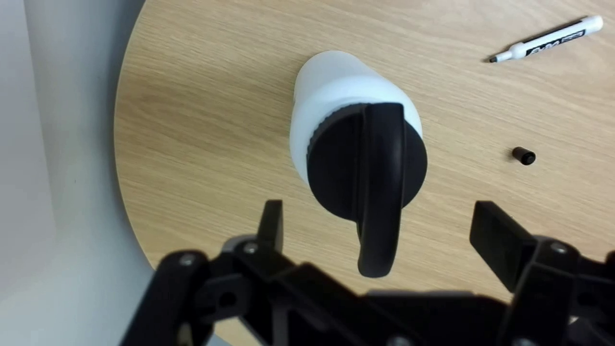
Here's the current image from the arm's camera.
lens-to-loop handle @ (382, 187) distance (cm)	14.9
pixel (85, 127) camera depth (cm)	40.2
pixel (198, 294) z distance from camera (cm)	10.1
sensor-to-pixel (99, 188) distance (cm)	45.2
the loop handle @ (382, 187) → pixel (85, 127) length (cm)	38.7
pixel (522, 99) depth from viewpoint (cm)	42.7
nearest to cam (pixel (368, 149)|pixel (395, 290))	pixel (368, 149)
